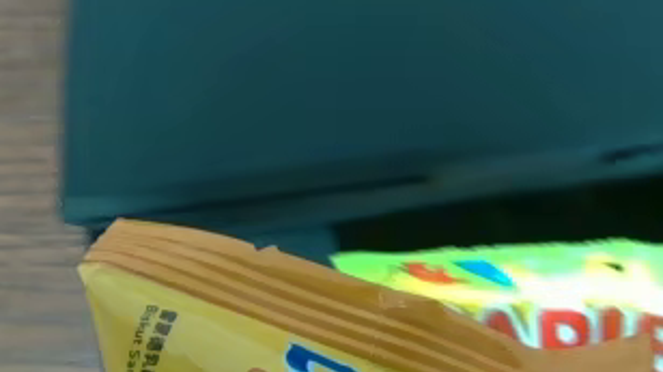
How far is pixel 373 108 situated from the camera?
16.2 centimetres

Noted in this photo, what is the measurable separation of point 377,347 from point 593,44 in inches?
5.11

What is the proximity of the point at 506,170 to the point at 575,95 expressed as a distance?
24mm

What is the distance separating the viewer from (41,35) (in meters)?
0.233

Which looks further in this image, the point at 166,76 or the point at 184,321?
the point at 166,76

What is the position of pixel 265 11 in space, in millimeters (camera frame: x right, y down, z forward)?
(-16, -43, 178)

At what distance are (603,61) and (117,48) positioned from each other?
0.381 feet

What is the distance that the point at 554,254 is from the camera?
19.4cm

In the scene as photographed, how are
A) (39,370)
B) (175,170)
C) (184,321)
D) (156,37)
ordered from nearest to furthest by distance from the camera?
(184,321) < (175,170) < (156,37) < (39,370)

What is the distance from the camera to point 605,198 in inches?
8.72

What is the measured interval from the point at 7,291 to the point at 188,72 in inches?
4.24

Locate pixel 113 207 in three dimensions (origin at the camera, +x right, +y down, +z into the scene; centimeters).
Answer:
(-4.8, 0.5, 15.1)

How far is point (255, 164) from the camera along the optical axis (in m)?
0.155

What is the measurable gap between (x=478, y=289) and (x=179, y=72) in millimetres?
99

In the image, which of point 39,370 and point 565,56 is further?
point 39,370

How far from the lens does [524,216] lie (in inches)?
8.49

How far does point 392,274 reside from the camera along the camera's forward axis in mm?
194

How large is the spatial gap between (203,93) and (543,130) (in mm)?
78

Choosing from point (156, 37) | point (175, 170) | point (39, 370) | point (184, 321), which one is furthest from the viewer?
point (39, 370)

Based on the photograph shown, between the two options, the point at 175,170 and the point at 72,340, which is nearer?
the point at 175,170

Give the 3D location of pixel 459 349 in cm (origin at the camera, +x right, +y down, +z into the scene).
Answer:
(1.2, 1.6, 6.8)

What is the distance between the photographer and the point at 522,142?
0.158m

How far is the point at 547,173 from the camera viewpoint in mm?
163
